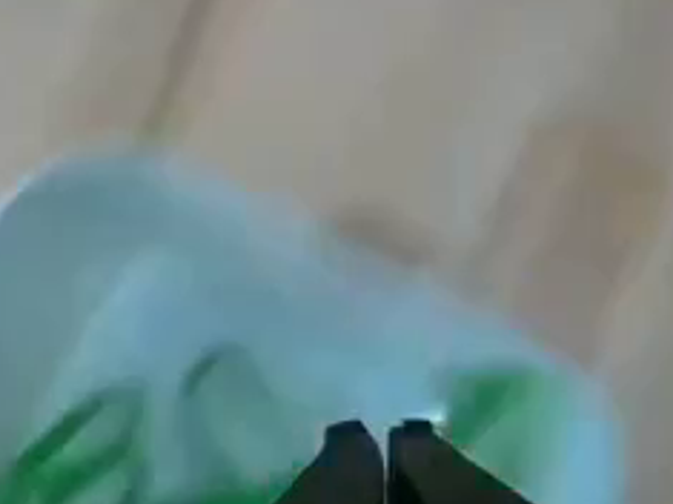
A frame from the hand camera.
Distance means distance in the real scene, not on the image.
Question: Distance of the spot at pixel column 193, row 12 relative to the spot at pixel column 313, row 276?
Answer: 0.087 m

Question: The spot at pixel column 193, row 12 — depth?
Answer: 0.278 m

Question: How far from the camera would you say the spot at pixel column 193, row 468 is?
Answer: 0.257 m

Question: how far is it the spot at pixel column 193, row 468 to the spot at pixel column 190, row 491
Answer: 0.006 m

